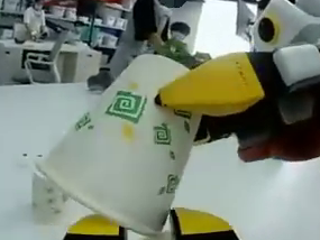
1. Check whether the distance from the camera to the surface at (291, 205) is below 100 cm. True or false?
True
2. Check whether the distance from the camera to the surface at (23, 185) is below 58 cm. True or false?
True
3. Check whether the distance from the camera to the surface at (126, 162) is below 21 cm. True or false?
True
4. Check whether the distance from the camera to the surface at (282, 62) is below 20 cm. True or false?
True
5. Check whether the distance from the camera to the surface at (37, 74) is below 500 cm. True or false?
True
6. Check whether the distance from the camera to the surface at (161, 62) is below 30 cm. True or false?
True
